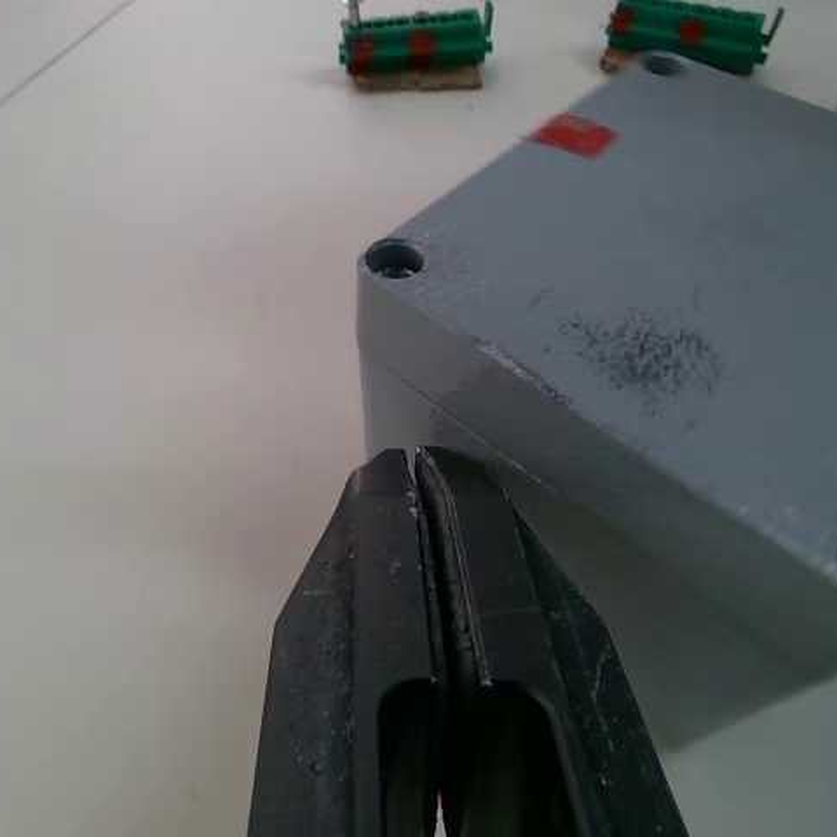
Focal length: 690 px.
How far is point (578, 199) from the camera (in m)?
0.09
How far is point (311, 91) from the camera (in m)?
0.23
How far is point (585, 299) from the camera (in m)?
0.08
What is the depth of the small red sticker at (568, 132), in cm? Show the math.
True span ≈ 1.0 cm
Edges: (545, 125), (610, 145)
Span in pixels = √((610 - 545)² + (145 - 125)²) = 68 px
Depth = focal length × true span / span in pixels = 690 × 1.0 / 68 = 10.1 cm
